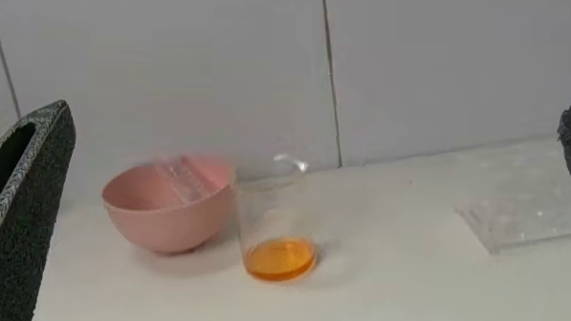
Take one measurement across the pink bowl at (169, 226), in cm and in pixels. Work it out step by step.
Real span ≈ 12.9 cm
Edges: (111, 219), (233, 193)
Span in pixels = √((233 − 111)² + (219 − 193)²) = 125 px
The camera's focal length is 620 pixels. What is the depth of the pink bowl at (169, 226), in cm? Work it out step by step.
Distance = focal length × real span ÷ span in pixels = 620 × 12.9 ÷ 125 = 64.0 cm
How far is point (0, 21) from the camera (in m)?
0.74
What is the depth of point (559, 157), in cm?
74.8
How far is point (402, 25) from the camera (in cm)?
77.4
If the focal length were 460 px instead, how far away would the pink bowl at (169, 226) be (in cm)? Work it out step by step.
Distance = focal length × real span ÷ span in pixels = 460 × 12.9 ÷ 125 = 47.5 cm
